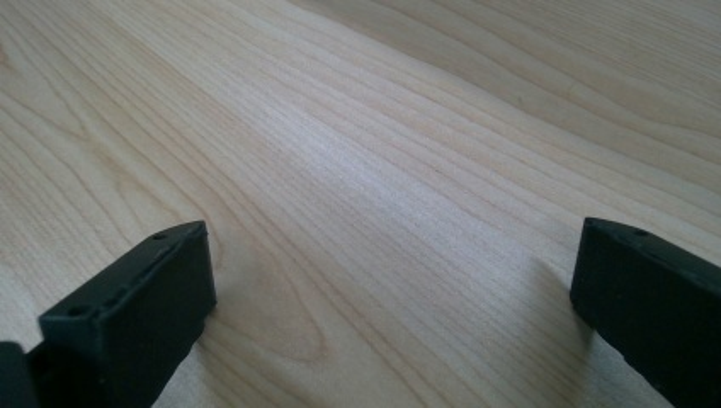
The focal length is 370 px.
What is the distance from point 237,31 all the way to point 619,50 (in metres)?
0.146

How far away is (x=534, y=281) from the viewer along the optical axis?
0.098 meters

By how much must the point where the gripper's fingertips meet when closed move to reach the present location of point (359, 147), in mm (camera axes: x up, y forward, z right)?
(25, 5, -9)

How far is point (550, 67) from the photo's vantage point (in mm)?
134

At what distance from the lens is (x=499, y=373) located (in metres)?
0.088

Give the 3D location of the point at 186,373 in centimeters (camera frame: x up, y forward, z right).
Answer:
(-4.0, 8.8, -4.1)

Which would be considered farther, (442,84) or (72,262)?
(442,84)

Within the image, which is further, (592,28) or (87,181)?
(592,28)

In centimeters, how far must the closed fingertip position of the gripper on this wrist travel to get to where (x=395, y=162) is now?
2.0

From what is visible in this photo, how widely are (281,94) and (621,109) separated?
0.383 feet

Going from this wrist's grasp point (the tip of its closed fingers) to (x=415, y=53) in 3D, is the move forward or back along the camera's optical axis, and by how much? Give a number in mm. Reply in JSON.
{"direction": "forward", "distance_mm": 25}

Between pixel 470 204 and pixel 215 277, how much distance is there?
0.244ft

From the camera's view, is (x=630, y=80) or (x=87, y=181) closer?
(x=87, y=181)

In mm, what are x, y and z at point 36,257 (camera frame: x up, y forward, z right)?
(-15, 100, -89)

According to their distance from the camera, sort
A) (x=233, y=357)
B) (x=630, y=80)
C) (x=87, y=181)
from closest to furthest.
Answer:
(x=233, y=357) < (x=87, y=181) < (x=630, y=80)

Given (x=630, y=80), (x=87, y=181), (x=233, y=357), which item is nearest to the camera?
(x=233, y=357)

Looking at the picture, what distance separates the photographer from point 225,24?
5.63 inches

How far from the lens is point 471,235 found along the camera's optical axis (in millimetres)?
104

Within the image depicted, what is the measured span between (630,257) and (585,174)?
0.054m

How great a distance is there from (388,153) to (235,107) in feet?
0.178

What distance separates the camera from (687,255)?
0.064 m

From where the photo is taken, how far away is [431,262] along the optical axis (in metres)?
0.101

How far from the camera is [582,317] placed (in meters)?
0.091

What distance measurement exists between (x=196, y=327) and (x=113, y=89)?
99mm

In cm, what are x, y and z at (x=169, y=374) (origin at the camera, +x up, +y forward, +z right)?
(-3.0, 6.5, -3.4)

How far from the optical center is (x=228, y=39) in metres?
0.139

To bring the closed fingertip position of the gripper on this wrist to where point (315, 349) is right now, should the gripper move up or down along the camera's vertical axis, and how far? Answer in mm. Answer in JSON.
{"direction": "down", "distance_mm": 29}
